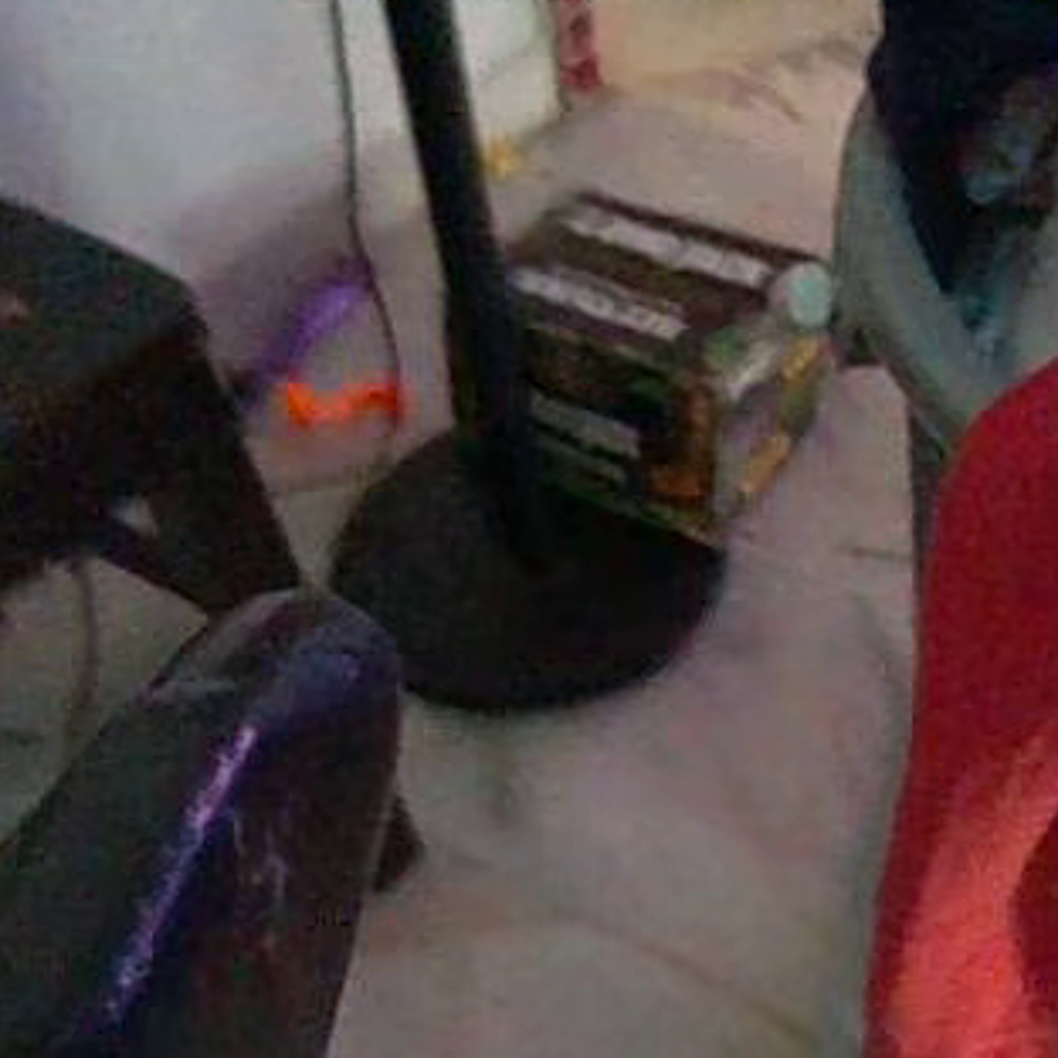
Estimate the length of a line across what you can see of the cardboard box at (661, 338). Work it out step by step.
Actual size ≈ 22.4 cm
Endpoints: (612, 507), (695, 223)
Size in the image = √((695 - 612)² + (507 - 223)²) = 296 px
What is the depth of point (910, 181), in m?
0.292
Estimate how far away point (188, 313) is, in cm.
54.7
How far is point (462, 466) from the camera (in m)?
1.049
